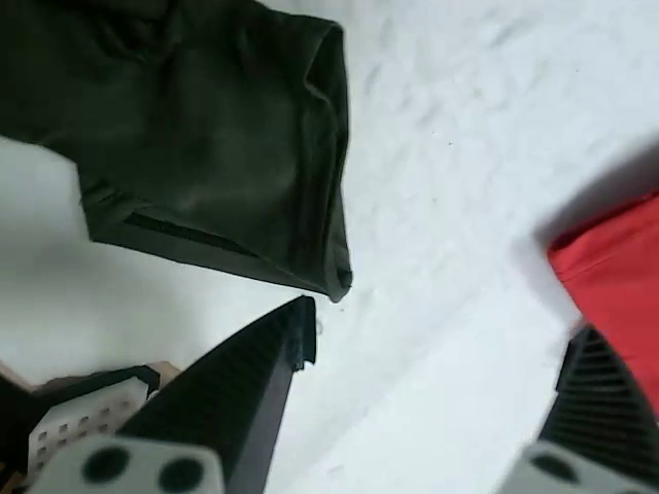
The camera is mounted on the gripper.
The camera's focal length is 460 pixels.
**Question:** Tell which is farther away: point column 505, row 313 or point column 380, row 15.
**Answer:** Point column 505, row 313

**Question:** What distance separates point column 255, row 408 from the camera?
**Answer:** 9.0 centimetres

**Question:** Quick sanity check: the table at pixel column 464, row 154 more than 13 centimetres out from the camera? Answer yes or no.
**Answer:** Yes

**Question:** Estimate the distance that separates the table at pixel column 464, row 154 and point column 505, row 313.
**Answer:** 9.2 centimetres

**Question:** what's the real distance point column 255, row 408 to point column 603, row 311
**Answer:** 21.8 centimetres

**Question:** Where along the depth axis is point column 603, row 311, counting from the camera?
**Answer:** 24.4 centimetres

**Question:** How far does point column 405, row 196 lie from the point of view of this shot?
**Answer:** 23.5 centimetres

